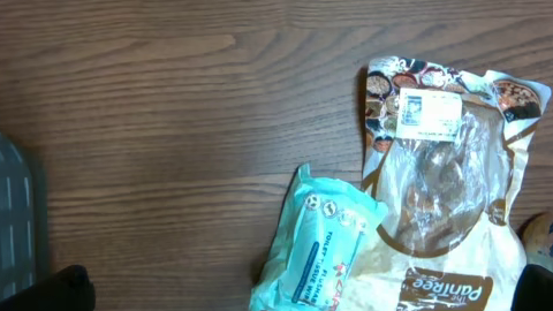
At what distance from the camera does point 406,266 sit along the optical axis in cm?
29.0

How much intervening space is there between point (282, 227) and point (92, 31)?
23.1 centimetres

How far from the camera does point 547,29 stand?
0.33 metres

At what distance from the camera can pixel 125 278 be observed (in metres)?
0.31

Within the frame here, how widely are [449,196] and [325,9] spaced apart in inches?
7.43

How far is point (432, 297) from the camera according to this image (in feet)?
0.95

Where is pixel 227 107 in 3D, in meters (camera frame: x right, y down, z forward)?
(-0.042, -0.041, 0.319)

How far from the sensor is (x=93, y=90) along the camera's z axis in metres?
0.32

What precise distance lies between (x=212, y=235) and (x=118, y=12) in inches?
8.16

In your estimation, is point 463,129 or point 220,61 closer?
point 463,129

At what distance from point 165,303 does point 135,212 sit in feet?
0.26

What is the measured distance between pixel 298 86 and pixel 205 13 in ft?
0.34

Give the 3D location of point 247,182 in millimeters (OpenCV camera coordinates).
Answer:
(-25, 23, 317)

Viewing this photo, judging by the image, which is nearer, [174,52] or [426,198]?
[426,198]

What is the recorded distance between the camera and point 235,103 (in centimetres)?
32.0

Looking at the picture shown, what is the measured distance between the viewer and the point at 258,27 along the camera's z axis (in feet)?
1.06

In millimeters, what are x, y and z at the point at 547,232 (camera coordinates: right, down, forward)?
(217, 61, 295)

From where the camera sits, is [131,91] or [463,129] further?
[131,91]

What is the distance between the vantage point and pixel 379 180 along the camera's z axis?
1.006 feet

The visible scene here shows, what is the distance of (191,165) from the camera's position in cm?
31.6

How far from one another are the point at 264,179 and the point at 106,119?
0.467 feet
